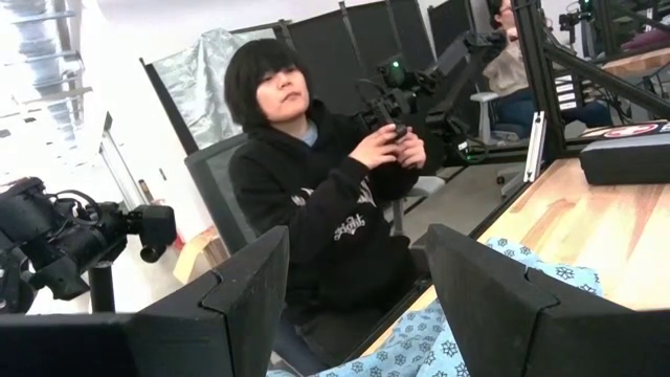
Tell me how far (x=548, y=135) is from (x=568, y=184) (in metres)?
0.17

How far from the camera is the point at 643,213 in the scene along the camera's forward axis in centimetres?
46.1

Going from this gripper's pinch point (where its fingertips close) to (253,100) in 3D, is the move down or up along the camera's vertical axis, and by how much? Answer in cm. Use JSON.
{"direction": "up", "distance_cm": 20.3}

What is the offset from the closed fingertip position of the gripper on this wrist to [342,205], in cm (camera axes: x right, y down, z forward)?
(0.7, 1.5, 52.8)

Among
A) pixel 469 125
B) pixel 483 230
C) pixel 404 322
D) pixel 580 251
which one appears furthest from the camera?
pixel 469 125

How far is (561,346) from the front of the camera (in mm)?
51

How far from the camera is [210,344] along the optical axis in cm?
5.6

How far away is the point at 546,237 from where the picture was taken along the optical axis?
49.4 cm

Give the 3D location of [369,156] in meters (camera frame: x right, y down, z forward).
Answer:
(0.067, -0.059, 0.647)

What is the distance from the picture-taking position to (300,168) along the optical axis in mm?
714

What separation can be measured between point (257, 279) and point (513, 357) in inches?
2.12

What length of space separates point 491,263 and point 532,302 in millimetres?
16

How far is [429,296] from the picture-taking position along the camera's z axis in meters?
0.46

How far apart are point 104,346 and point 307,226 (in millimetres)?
597

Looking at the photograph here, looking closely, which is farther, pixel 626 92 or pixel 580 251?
pixel 626 92

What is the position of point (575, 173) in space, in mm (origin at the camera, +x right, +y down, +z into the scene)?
(459, -28, 642)

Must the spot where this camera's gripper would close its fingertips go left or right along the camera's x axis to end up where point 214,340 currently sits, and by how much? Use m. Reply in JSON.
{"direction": "left", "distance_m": 0.031}

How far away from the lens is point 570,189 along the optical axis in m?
0.60

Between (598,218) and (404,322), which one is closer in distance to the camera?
(404,322)

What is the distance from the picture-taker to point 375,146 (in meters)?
0.65

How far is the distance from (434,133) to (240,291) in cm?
86.7

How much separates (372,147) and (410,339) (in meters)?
0.39

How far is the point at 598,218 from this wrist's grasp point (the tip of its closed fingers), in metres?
0.53

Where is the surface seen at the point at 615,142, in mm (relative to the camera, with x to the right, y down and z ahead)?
(453, -72, 543)

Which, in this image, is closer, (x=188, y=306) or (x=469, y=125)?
(x=188, y=306)

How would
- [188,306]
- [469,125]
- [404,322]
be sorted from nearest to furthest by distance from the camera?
[188,306] < [404,322] < [469,125]

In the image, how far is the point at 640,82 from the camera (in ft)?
4.75
